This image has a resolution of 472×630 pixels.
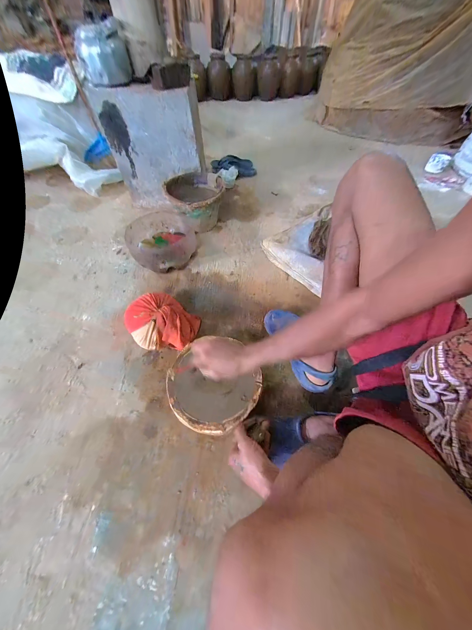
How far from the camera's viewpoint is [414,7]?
1.165 m

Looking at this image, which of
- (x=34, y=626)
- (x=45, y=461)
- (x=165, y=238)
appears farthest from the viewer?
(x=165, y=238)

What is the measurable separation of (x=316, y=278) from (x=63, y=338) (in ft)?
2.827

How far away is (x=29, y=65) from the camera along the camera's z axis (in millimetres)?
1043

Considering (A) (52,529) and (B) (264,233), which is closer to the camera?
(A) (52,529)

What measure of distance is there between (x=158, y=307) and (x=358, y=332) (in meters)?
0.511

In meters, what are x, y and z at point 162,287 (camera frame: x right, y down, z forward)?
(-0.274, -0.104, 0.791)

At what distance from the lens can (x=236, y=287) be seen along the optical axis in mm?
758

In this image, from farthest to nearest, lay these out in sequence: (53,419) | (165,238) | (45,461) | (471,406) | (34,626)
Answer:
(165,238) > (53,419) > (45,461) > (34,626) > (471,406)

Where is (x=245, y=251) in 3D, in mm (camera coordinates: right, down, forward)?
(40, -266, 887)

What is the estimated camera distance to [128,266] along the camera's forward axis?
829mm

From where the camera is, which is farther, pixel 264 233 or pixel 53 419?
pixel 264 233

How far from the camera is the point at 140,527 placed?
1.360ft

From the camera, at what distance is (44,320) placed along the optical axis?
2.226ft

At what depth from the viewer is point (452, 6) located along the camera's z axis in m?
1.118

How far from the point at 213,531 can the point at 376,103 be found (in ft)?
7.506

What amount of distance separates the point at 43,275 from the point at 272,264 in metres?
0.889

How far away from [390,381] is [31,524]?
0.735m

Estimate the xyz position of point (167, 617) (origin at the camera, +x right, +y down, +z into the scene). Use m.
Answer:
(-0.116, 0.509, 0.355)

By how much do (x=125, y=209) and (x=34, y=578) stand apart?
3.792 feet

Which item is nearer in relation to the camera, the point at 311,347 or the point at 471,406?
the point at 471,406

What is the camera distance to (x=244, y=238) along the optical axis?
91.1cm

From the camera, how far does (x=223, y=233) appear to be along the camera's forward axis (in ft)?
3.038
